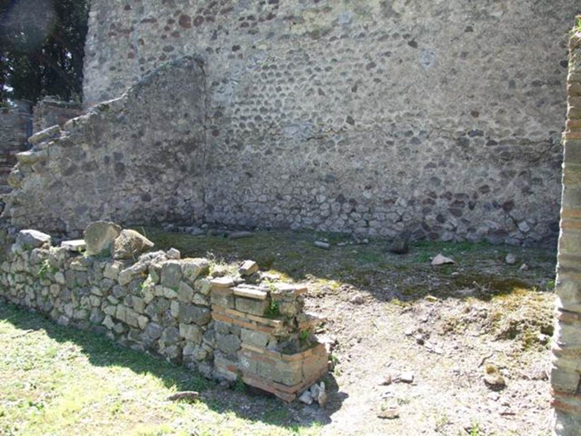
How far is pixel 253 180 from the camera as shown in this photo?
10.2m

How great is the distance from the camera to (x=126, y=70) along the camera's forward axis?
11.4 metres

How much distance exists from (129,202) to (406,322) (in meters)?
5.64

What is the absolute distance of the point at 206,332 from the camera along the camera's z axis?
17.1ft

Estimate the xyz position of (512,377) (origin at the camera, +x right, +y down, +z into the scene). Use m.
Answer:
(1.88, 1.35, 4.62)

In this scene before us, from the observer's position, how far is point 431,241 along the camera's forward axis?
27.8ft

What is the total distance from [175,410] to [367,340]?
203cm

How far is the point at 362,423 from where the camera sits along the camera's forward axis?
4.18 metres

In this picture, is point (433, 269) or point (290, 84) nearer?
point (433, 269)

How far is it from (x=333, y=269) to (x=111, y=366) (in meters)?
3.04

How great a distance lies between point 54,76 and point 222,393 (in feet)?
65.5

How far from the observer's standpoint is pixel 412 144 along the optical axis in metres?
8.71

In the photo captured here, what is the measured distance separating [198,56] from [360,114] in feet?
11.8

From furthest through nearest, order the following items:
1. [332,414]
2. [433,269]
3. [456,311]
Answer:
[433,269]
[456,311]
[332,414]

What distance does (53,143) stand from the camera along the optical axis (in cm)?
833

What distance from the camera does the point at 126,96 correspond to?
30.3 feet

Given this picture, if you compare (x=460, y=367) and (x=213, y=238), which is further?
(x=213, y=238)

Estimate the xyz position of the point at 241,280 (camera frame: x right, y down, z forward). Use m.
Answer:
(-0.46, 0.58, 5.11)

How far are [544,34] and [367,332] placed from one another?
5232mm

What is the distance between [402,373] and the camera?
15.8 feet

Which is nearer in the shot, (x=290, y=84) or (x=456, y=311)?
(x=456, y=311)

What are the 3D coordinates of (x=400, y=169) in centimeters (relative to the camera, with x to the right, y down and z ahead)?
(178, -78, 881)

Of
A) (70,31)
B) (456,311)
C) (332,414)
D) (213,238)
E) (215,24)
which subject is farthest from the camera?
(70,31)
